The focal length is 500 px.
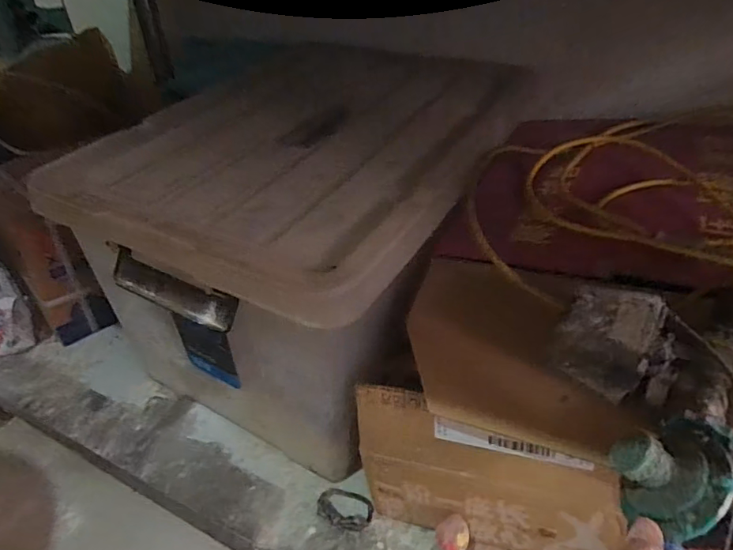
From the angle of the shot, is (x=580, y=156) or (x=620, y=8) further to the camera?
(x=620, y=8)

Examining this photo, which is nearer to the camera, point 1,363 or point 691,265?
point 691,265

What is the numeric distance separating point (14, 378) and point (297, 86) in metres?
0.64

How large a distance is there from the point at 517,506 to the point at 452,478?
0.06 meters

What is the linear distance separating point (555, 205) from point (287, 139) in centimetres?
31.7

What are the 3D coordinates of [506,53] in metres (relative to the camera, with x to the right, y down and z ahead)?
(0.238, -0.380, 0.879)

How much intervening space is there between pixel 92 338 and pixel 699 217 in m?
0.87

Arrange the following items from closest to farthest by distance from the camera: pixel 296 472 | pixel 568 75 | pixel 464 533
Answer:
pixel 464 533 < pixel 296 472 < pixel 568 75

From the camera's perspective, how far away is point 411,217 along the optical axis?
443mm

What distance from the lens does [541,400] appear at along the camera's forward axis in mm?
424

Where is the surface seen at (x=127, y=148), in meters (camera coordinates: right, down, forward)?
(-0.261, -0.138, 0.526)

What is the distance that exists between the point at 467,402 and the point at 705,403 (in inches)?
6.66

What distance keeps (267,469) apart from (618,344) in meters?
0.45

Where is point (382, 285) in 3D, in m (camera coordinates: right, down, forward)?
(0.012, 0.009, 0.409)

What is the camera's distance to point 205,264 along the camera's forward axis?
41.6cm

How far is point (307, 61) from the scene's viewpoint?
0.80m

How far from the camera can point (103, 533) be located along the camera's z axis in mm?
700

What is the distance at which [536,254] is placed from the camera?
513 mm

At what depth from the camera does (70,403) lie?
725 millimetres

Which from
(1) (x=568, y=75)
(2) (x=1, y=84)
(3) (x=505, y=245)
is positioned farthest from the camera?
(2) (x=1, y=84)

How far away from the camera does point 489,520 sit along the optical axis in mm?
486

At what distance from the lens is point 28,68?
101.0 centimetres

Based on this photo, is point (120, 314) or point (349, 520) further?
point (120, 314)
